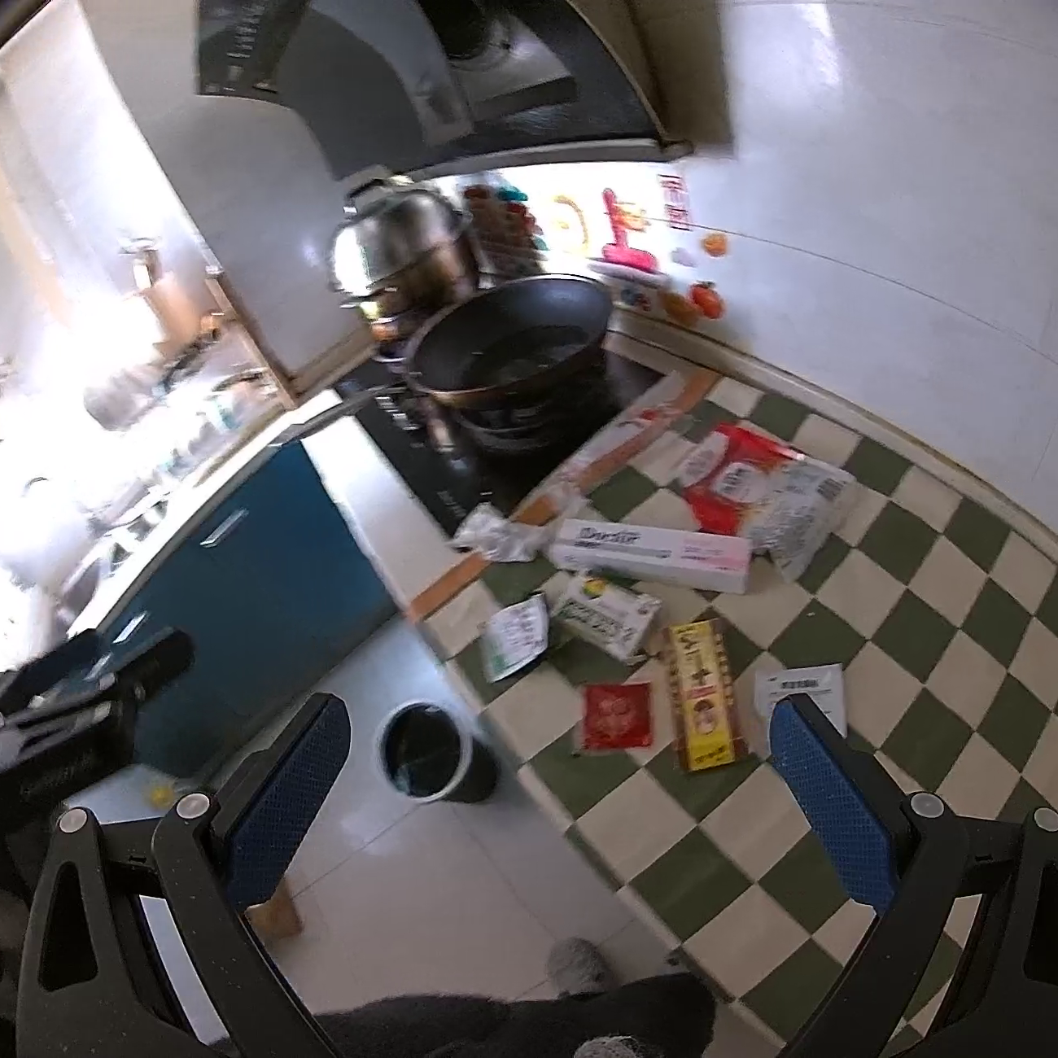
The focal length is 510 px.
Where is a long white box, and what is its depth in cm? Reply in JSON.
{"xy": [650, 554], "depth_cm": 40.6}
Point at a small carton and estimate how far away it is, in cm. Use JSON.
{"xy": [605, 615], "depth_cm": 40.5}
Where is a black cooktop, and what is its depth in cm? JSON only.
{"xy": [433, 465], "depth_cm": 63.3}
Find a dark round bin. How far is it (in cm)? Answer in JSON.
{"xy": [425, 754], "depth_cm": 112.5}
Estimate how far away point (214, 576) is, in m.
1.089
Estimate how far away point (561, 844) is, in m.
1.057
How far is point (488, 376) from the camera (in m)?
0.673
